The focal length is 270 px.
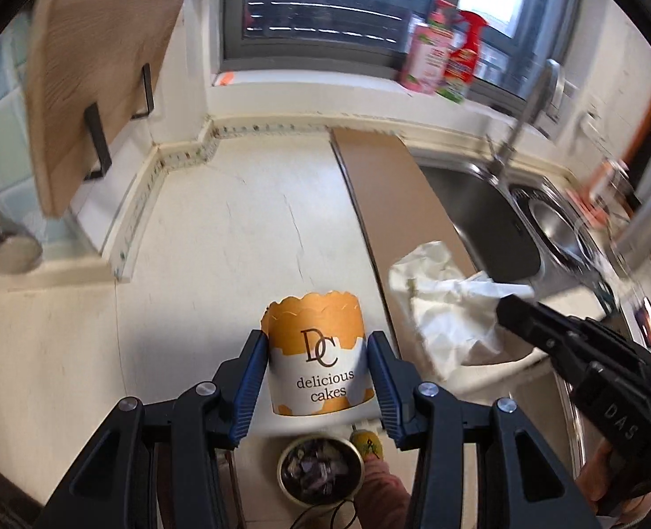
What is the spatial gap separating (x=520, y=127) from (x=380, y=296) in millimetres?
688

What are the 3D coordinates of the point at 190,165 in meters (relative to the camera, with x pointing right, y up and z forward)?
(-0.290, 0.215, 0.516)

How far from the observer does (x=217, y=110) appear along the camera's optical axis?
56.2 centimetres

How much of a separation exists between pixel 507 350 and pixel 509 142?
73.4cm

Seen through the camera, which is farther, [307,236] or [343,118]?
[343,118]

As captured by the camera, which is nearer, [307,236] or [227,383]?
[227,383]

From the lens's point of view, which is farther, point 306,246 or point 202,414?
point 306,246

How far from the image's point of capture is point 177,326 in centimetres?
31.8

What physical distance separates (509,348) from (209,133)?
672 mm

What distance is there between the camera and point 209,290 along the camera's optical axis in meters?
0.36

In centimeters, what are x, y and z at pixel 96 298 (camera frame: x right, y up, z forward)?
(-35.3, -5.2, 31.4)

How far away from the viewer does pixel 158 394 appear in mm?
260

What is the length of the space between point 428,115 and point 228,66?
1.923 feet

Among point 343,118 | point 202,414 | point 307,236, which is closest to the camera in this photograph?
point 202,414

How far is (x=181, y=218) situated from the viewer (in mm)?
429

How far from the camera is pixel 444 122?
69.8cm

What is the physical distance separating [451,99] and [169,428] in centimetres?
93.2

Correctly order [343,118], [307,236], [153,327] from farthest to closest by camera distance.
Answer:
[343,118] → [307,236] → [153,327]

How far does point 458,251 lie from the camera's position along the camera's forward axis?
459 millimetres

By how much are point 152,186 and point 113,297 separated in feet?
0.83

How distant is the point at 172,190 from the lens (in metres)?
0.47

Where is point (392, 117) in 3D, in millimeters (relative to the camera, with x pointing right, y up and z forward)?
(185, 406, 667)

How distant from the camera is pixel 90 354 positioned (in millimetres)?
263
